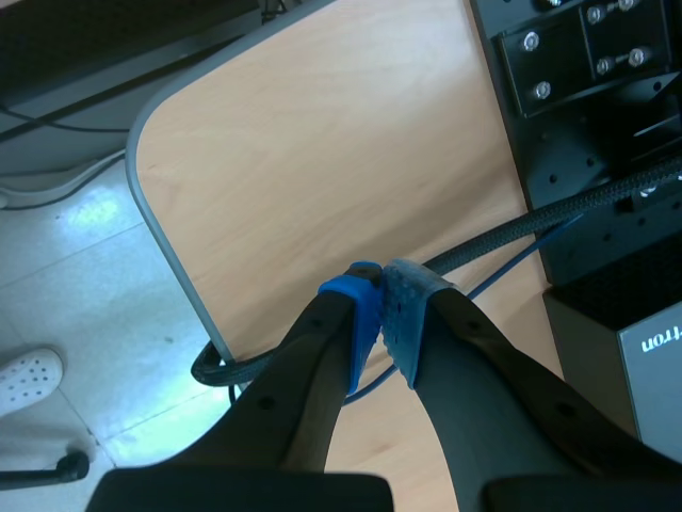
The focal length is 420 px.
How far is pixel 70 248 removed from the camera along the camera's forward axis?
0.97 metres

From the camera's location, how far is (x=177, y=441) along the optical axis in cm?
113.1

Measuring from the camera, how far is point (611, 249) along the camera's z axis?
0.31 meters

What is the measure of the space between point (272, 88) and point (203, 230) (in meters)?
0.10

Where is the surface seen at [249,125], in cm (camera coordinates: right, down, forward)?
(-5.8, -8.5, 25.7)

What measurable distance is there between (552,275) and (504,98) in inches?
5.25

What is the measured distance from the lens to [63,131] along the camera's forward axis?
546 mm

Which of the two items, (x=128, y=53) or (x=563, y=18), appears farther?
(x=128, y=53)

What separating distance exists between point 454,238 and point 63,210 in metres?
0.97

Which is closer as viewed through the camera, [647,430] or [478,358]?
[478,358]

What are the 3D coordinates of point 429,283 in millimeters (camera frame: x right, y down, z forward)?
(23, 5, 111)

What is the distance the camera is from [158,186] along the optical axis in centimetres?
25.8

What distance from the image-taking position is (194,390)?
1.10 meters

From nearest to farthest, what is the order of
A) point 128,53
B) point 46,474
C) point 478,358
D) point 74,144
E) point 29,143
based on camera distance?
point 478,358 → point 128,53 → point 29,143 → point 74,144 → point 46,474

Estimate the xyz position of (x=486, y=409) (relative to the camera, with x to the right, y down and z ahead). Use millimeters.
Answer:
(27, 28, 80)

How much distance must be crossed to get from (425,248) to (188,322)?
0.89 metres

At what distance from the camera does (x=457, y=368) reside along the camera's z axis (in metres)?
0.09

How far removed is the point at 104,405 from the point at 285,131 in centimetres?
110.2

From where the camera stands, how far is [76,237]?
3.159 ft

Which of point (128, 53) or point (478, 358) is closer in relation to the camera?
point (478, 358)

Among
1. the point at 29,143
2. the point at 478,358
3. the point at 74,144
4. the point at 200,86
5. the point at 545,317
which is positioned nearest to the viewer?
the point at 478,358

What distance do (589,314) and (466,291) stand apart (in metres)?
0.08

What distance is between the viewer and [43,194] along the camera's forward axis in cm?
92.7
